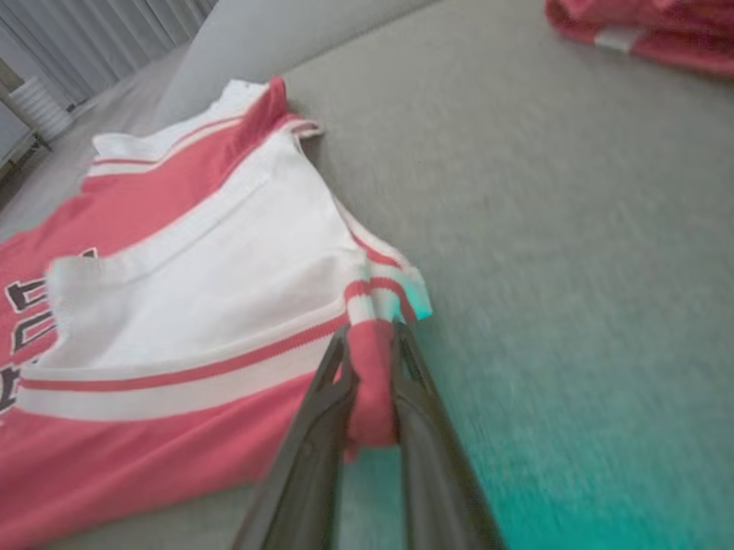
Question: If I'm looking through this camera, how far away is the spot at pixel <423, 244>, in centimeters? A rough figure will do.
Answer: 14 centimeters

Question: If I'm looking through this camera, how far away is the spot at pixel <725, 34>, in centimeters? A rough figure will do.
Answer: 13 centimeters

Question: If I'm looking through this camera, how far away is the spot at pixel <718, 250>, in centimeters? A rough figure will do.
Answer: 10 centimeters

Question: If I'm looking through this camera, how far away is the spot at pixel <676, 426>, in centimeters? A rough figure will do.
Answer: 8 centimeters

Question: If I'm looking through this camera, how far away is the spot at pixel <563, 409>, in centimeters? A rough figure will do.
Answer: 9 centimeters

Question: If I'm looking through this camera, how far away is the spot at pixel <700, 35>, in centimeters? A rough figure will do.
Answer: 14 centimeters

